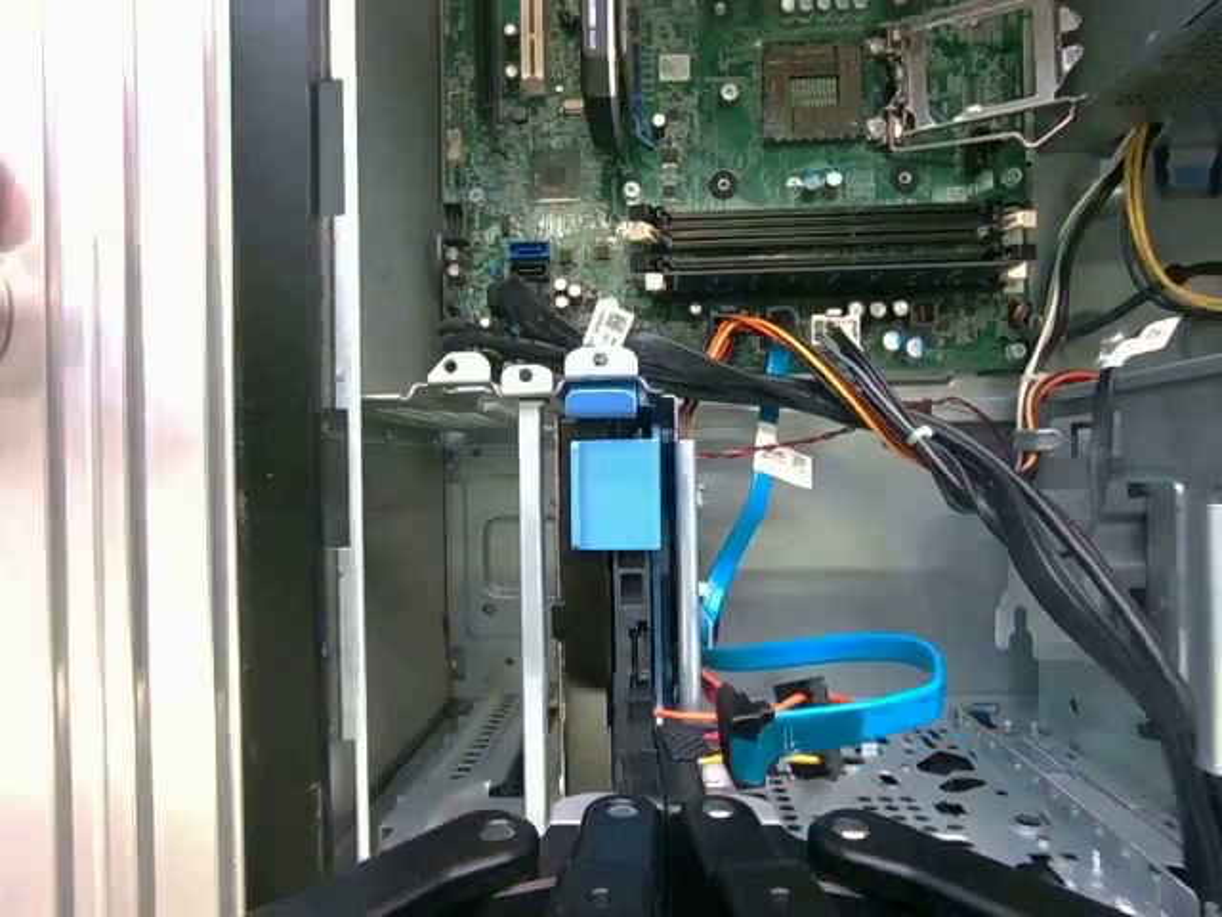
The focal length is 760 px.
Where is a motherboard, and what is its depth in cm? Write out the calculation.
Position in the image: (684, 161)
Endpoints: (445, 189), (1028, 189)
Apparent size = 1028 - 445 = 583 px
Actual size ≈ 24.3 cm
Depth = focal length * actual size / apparent size = 760 * 24.3 / 583 = 31.7 cm
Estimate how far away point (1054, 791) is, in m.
0.246
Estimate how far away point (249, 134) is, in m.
0.167
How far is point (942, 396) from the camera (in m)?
0.321
